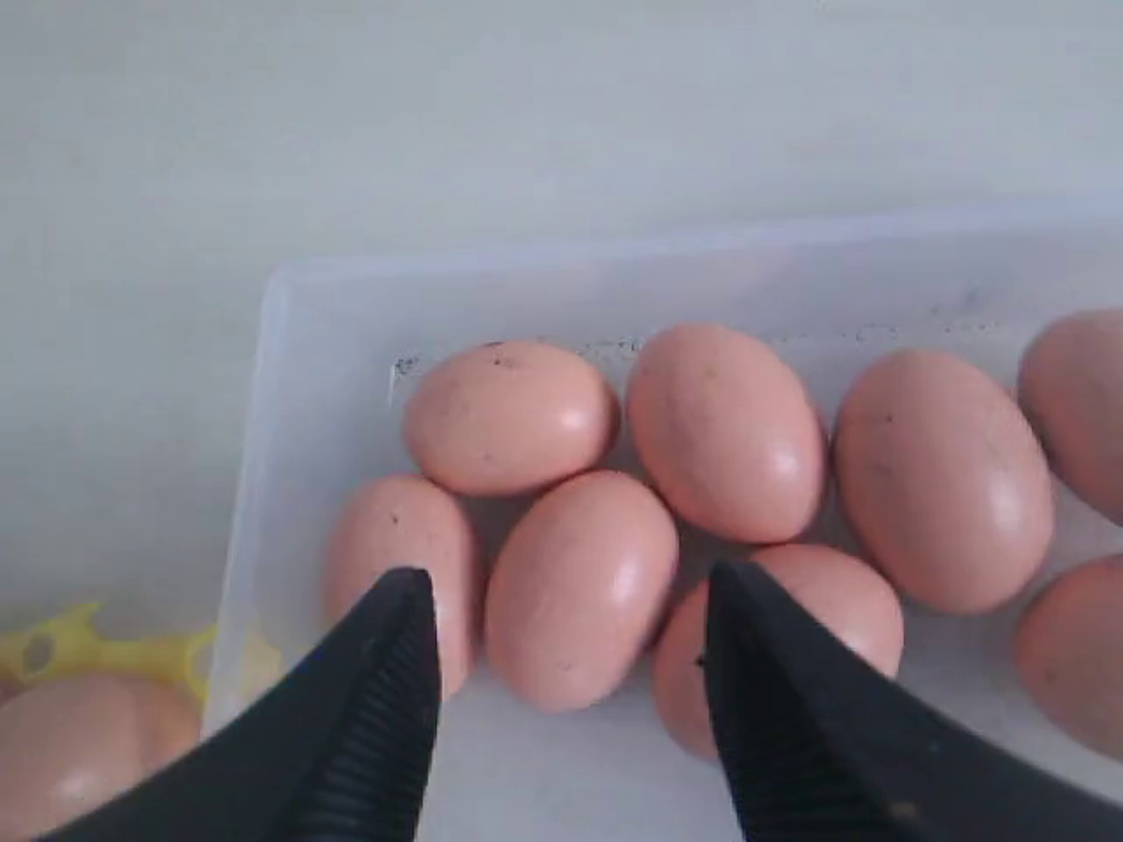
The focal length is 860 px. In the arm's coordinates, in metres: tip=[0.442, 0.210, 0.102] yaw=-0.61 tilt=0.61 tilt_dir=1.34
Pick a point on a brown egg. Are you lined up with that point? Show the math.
Brown egg: at (586, 565)
Spot straight below the gripper: (645, 607)
Offset right in the image: about -0.013 m
Offset up in the image: about 0.009 m
Image right, in the arm's axes = (cos(yaw), sin(yaw)) = (cos(-0.61), sin(-0.61)) = (0.820, -0.573)
Image up, in the arm's axes = (-sin(yaw), cos(yaw)) = (0.573, 0.820)
Move = offset right * image right + offset up * image up = -0.013 * (0.820, -0.573) + 0.009 * (0.573, 0.820) = (-0.006, 0.015) m
New position = tip + move = (0.442, 0.210) + (-0.006, 0.015) = (0.436, 0.225) m
Length of the move = sqrt((-0.006)^2 + 0.015^2) = 0.016 m
Lined up (within 0.02 m)? 0.016 < 0.02, so yes
